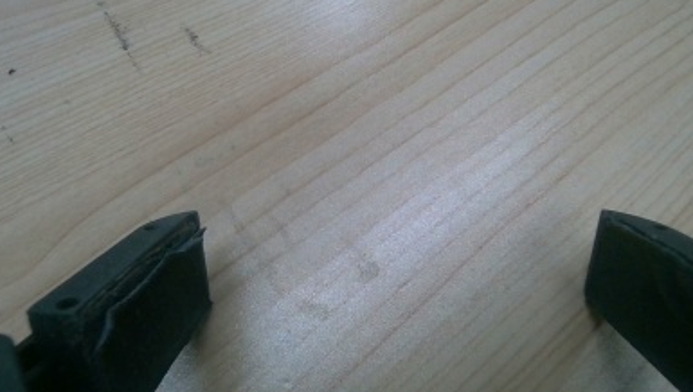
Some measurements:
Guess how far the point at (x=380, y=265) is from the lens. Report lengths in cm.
about 10.0 cm
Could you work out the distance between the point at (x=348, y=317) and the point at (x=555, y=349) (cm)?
about 5.0 cm
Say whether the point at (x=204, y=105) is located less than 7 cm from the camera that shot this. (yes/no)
no
